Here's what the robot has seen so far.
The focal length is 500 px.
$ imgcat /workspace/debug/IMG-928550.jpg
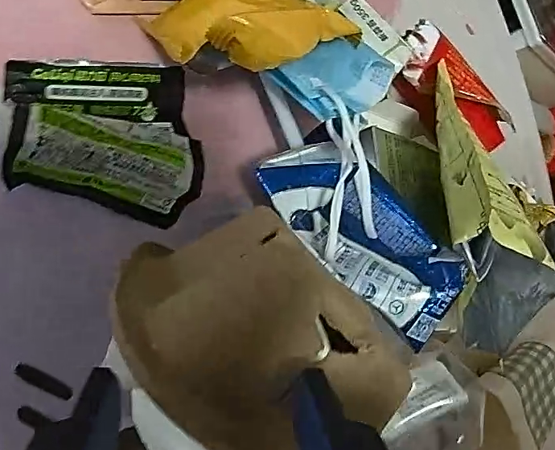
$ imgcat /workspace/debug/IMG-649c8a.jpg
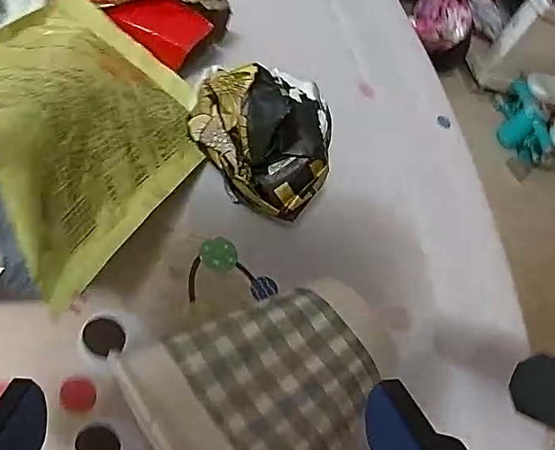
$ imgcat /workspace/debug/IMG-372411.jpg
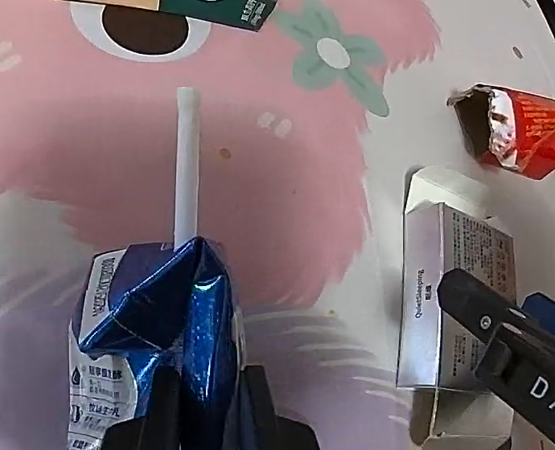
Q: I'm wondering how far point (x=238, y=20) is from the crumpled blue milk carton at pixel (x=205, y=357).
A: 17.8 centimetres
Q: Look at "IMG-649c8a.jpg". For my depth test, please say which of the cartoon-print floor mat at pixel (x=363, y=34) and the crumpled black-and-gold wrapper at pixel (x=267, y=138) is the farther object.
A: the cartoon-print floor mat
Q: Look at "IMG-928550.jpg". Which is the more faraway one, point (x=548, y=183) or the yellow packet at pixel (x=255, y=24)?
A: point (x=548, y=183)
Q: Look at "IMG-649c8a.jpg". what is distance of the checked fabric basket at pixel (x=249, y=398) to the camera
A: 15.2 centimetres
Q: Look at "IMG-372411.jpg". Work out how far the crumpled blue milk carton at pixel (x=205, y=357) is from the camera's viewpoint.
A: 10.7 centimetres
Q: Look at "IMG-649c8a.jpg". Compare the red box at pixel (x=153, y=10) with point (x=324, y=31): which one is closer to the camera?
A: the red box at pixel (x=153, y=10)
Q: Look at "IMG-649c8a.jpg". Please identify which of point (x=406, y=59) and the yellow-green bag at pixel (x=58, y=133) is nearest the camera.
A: the yellow-green bag at pixel (x=58, y=133)
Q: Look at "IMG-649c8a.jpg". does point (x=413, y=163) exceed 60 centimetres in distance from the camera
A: no
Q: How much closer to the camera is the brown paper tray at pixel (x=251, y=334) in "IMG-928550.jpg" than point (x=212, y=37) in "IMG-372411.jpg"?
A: 10.4 centimetres
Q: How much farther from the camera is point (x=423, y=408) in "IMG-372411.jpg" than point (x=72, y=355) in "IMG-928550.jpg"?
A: 5.3 centimetres
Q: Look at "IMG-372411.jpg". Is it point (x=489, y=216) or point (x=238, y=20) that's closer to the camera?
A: point (x=238, y=20)
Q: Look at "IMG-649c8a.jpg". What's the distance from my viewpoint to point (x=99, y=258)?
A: 15.5 centimetres
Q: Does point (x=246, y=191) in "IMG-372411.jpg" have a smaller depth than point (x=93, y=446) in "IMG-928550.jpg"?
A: no
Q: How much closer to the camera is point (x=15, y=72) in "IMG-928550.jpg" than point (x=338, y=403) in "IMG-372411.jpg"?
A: 2.9 centimetres
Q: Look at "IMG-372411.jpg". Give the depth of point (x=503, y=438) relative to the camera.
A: 21.8 centimetres
